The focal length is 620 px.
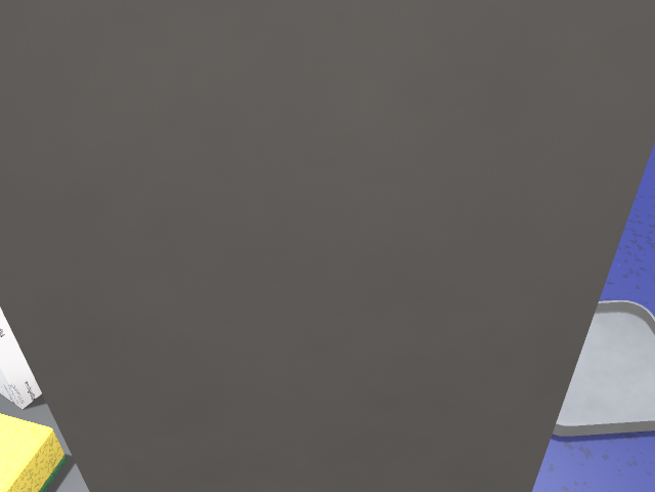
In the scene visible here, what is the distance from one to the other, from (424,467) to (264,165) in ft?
0.704

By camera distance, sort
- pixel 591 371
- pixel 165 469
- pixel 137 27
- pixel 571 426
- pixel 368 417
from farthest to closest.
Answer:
pixel 591 371
pixel 571 426
pixel 165 469
pixel 368 417
pixel 137 27

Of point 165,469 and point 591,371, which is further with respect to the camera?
point 591,371

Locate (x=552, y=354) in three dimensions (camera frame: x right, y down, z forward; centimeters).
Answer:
(10.7, 5.1, 29.3)

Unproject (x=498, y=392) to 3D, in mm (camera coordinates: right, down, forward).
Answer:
(86, 73, 310)

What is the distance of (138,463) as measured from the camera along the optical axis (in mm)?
342

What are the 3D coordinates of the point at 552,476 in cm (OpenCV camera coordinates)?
(16.8, 17.2, 46.1)

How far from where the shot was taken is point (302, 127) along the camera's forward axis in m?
0.216

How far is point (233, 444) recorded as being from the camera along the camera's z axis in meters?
0.332

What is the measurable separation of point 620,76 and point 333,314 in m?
0.145

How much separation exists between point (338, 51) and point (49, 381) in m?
0.211

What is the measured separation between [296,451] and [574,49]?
0.243 meters

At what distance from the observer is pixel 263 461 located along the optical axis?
0.343 meters

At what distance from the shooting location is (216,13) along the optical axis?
7.51 inches

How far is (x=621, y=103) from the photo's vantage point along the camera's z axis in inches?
8.38

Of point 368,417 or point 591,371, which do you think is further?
point 591,371

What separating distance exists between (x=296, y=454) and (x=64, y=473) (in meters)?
0.232

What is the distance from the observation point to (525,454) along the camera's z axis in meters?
0.345

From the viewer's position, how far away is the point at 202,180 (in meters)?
0.228

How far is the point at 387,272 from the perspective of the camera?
0.848 feet

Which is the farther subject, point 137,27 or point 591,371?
point 591,371

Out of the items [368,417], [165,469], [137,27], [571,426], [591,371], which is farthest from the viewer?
[591,371]

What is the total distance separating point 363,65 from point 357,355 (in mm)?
141
